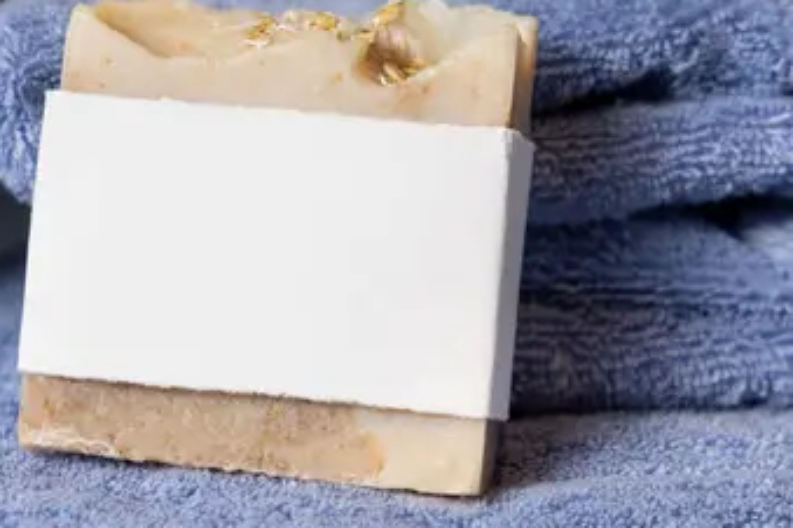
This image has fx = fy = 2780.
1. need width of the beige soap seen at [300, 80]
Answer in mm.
About 77 mm across.
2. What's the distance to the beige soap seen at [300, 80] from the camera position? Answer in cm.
Its depth is about 46 cm.
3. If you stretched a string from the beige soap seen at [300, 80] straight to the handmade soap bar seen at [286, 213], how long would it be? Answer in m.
Close to 0.02 m.
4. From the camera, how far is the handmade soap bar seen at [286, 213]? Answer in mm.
Maybe 459 mm.
